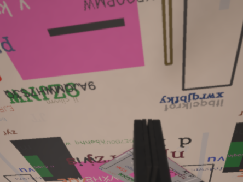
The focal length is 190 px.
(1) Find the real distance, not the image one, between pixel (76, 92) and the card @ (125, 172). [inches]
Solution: That's roughly 3.7 in.
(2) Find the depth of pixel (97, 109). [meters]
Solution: Pixel (97, 109) sits about 0.122 m away.
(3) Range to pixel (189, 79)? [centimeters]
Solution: 10.4 cm.
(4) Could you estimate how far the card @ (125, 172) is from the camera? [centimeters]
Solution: 16.9 cm.
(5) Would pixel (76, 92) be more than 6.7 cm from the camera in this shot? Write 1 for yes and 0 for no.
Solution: 1
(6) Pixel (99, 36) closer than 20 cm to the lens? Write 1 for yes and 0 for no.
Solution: 1
